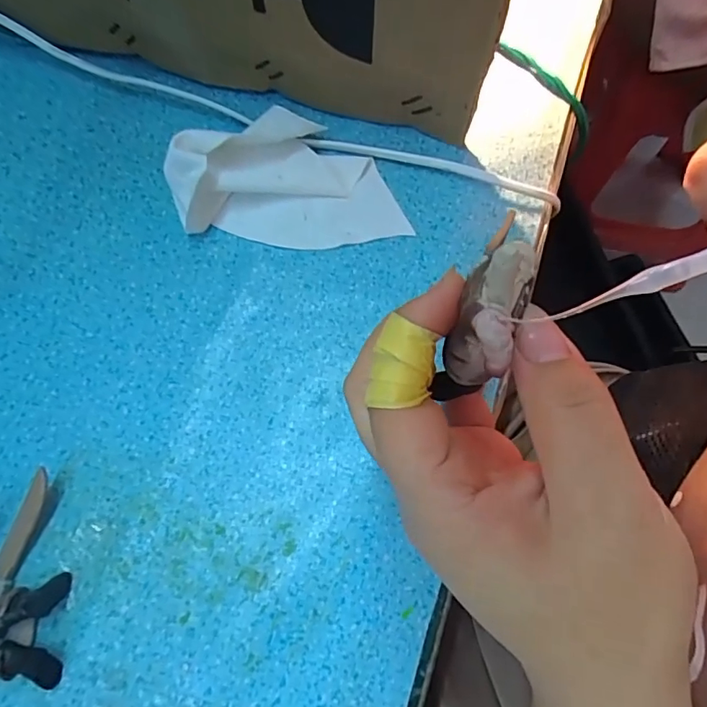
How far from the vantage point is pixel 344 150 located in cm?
27.7

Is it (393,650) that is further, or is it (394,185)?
(394,185)

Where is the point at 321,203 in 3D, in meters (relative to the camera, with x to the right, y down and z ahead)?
(-0.017, -0.080, 0.267)

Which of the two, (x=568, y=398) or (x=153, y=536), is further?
(x=153, y=536)

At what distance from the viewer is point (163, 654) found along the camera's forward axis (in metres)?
0.201

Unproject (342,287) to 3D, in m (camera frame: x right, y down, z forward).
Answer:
(-0.005, -0.033, 0.254)

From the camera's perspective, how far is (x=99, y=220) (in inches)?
10.53

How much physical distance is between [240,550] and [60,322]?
0.464ft

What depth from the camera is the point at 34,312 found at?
0.250m

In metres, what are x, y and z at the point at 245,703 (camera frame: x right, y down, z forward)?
(-0.042, 0.137, 0.196)

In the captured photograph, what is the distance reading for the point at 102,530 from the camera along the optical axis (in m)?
0.217

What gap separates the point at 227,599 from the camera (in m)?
0.207

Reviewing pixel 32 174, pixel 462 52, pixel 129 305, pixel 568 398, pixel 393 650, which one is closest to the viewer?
pixel 568 398

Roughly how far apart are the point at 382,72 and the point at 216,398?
0.586 ft

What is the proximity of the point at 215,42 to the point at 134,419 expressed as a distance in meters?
0.195

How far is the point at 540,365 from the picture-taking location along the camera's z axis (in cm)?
13.2

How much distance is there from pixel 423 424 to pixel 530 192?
0.612ft

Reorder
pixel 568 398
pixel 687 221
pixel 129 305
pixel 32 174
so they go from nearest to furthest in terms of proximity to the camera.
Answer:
pixel 568 398
pixel 129 305
pixel 32 174
pixel 687 221

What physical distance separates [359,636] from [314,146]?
9.50 inches

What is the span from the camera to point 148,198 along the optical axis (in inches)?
10.69

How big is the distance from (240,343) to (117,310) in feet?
0.211

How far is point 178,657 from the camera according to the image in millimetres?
200

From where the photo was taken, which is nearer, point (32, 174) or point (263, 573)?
point (263, 573)
